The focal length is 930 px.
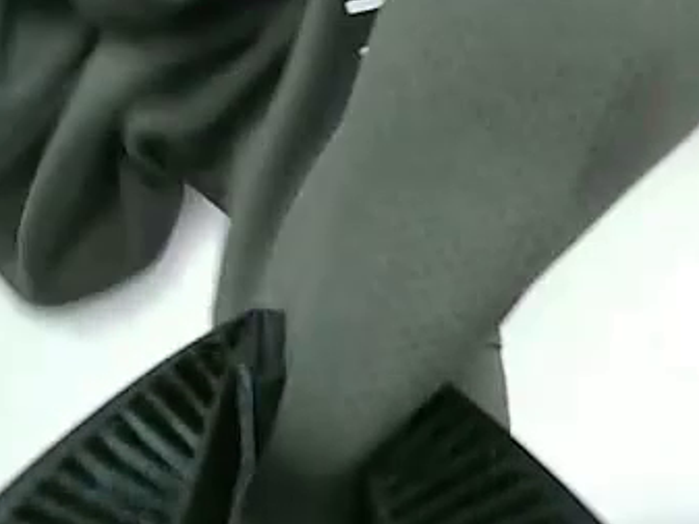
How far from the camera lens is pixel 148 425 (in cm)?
10.6

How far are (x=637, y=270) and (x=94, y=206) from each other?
13.2 centimetres

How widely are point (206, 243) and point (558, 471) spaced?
0.110 m

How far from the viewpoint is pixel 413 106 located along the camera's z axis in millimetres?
106

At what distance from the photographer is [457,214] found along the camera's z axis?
0.106 meters

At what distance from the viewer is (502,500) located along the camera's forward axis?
97 mm

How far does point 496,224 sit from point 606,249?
0.129 metres

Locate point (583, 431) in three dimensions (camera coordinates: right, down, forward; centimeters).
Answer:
(6.1, 4.4, 24.6)

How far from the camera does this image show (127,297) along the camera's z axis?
9.75 inches

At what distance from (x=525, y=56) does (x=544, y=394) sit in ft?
0.510

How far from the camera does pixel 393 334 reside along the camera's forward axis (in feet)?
0.356

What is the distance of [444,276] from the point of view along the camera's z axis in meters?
0.107

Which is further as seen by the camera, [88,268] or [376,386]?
[88,268]

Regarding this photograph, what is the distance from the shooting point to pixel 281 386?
11.9 cm

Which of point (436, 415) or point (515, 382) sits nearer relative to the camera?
point (436, 415)

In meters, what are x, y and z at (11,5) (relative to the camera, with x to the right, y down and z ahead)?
(-0.079, -0.060, 0.217)

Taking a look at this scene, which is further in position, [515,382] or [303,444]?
[515,382]

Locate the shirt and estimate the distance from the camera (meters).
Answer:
[511,23], 0.101 meters
